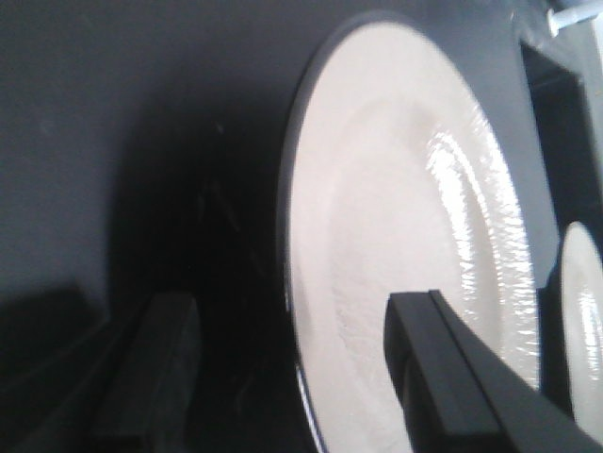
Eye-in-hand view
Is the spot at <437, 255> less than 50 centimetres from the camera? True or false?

true

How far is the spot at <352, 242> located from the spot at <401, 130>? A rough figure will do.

about 7 centimetres

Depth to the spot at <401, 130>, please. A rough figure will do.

about 23 centimetres

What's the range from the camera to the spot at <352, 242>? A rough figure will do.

about 19 centimetres

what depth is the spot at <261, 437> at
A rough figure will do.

about 16 centimetres

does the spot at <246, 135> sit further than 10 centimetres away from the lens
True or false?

true

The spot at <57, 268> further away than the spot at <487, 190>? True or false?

false

